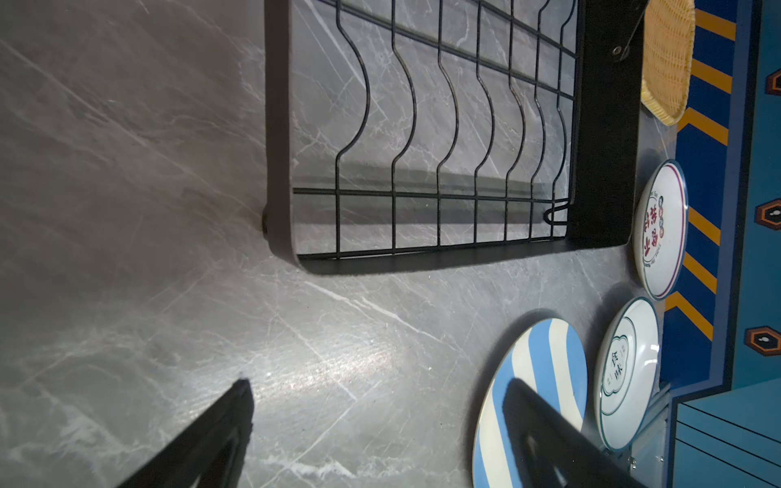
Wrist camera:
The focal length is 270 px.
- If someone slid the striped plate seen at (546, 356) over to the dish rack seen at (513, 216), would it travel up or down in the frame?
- up
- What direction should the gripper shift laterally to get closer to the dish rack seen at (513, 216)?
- right
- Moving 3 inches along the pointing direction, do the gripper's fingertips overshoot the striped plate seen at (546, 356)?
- no
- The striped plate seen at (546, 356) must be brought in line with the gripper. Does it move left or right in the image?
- left
